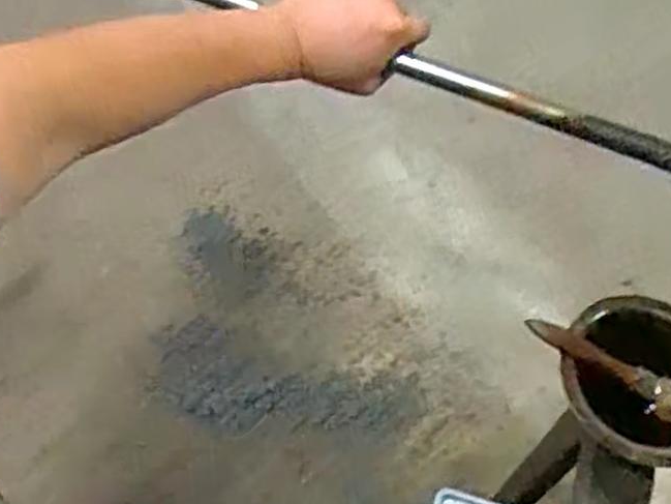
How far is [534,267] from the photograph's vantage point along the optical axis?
62.29 inches

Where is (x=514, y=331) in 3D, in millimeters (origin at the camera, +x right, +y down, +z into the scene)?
(332, 148, 1446)

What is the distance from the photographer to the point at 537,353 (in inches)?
56.98

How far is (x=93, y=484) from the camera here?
4.247 feet

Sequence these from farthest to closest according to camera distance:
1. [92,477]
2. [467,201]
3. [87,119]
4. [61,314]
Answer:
[467,201]
[61,314]
[92,477]
[87,119]

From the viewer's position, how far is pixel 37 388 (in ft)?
4.520

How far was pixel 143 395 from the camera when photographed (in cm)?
137.6

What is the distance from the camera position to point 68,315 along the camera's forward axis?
146.8 cm

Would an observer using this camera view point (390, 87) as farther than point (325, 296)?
Yes

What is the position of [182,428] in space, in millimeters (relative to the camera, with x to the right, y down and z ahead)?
(-264, 306, 1347)

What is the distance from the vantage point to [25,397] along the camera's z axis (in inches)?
53.80

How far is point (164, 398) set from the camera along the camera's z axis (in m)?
1.379

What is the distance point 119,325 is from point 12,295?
0.677ft

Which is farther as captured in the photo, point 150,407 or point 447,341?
point 447,341

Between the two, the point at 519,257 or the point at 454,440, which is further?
the point at 519,257

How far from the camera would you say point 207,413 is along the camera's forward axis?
135.9cm

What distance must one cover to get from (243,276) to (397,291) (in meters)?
0.310

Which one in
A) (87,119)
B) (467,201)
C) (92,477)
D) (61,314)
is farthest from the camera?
(467,201)

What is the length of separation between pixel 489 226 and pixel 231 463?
0.705m

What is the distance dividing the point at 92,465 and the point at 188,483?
0.165 metres

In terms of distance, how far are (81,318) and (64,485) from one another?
32.4 centimetres

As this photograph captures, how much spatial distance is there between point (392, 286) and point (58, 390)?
2.168ft

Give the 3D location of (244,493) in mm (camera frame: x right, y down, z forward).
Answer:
(-152, 404, 1304)
